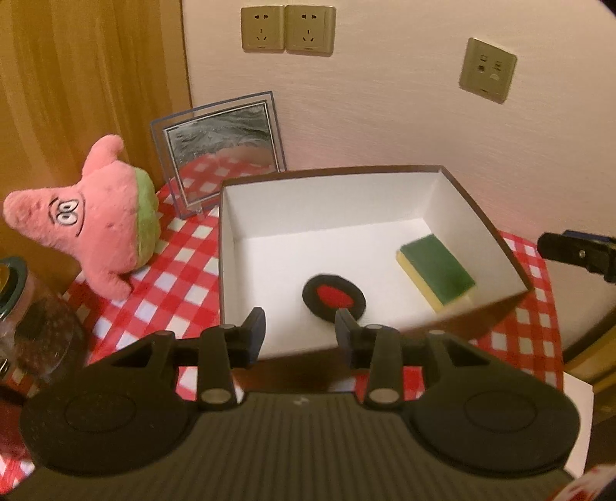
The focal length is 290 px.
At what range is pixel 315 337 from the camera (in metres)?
0.341

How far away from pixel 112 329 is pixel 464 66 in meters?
0.649

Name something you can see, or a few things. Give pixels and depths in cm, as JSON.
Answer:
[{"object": "red-checked cloth", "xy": [169, 285], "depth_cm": 38.3}, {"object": "pale wall", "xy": [385, 116], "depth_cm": 44.2}]

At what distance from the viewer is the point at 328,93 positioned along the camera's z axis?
0.451 m

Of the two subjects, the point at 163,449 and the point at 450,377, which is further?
the point at 450,377

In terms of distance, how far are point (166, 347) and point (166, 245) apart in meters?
0.396

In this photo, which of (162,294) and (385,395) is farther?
(162,294)

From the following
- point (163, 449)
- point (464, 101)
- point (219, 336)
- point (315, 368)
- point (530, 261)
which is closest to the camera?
point (163, 449)

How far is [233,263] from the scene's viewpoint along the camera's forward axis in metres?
0.365

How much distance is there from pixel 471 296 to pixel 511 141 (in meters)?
0.274

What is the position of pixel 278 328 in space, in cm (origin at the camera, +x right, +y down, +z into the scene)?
(-2.7, 10.5, 34.9)

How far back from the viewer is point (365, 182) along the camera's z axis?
40.6 cm

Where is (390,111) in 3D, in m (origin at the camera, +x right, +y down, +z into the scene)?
(0.152, -0.225, 0.434)

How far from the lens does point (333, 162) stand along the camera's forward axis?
54.3 centimetres

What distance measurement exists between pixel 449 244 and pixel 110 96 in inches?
23.67

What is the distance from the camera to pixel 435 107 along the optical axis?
39.6 centimetres

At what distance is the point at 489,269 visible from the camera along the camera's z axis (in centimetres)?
32.8

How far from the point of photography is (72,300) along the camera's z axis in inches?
13.66
